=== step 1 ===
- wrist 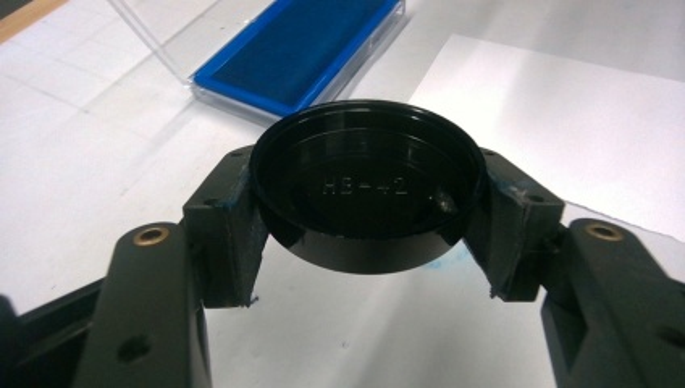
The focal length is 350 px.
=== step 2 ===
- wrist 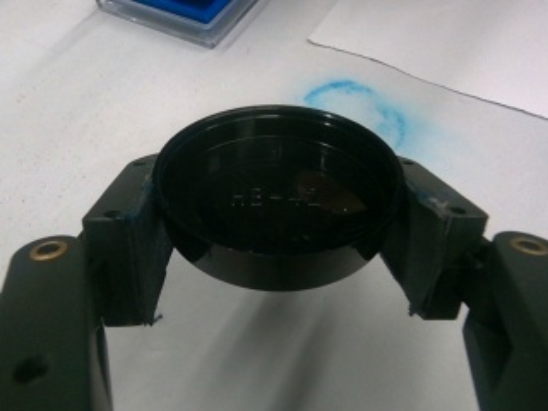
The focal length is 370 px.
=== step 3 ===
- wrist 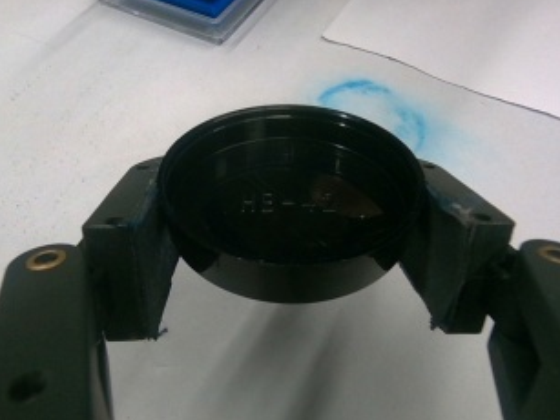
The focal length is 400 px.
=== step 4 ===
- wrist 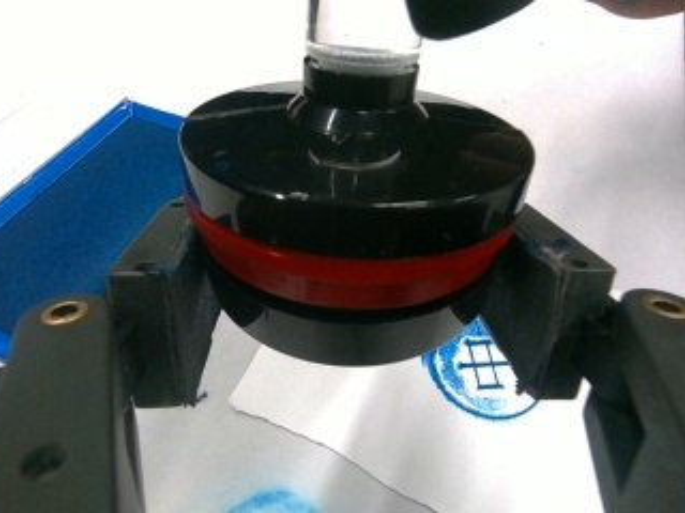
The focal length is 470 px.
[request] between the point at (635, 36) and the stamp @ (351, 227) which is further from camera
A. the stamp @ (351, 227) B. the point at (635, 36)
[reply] B
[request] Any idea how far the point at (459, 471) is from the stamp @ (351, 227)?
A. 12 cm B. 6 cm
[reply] A
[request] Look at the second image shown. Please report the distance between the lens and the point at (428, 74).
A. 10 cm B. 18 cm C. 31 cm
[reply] B
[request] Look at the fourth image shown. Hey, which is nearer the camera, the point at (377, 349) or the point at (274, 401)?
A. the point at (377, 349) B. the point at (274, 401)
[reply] A
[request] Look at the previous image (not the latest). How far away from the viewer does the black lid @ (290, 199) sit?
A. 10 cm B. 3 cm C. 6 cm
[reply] A
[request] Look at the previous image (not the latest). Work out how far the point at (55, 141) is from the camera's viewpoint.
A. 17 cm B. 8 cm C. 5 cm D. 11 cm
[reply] A
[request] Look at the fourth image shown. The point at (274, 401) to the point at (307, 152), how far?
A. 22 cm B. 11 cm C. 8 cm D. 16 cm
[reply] B
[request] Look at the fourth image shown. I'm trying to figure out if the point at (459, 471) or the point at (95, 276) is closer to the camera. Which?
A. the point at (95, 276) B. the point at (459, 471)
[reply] B
